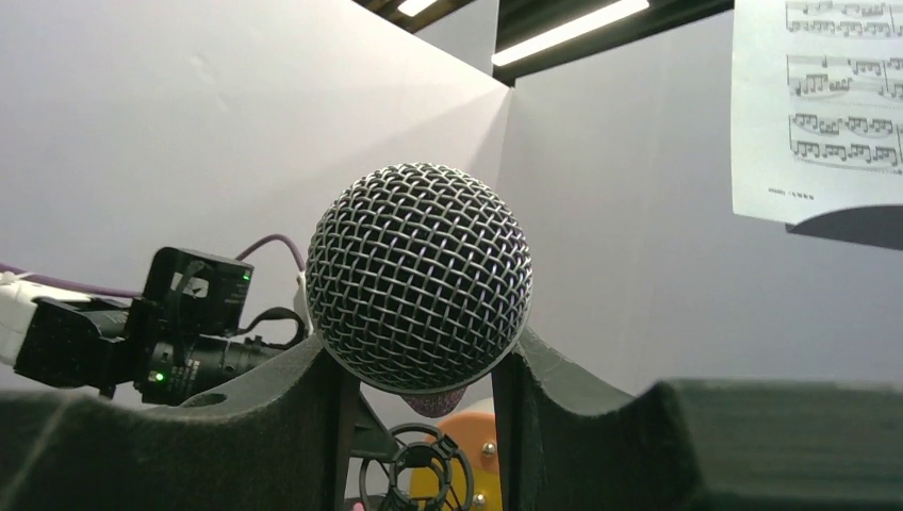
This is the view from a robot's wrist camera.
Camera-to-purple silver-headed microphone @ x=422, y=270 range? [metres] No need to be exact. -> 0.09 m
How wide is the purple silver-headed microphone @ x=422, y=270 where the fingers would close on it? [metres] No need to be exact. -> 0.05 m
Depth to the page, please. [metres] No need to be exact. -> 0.26 m
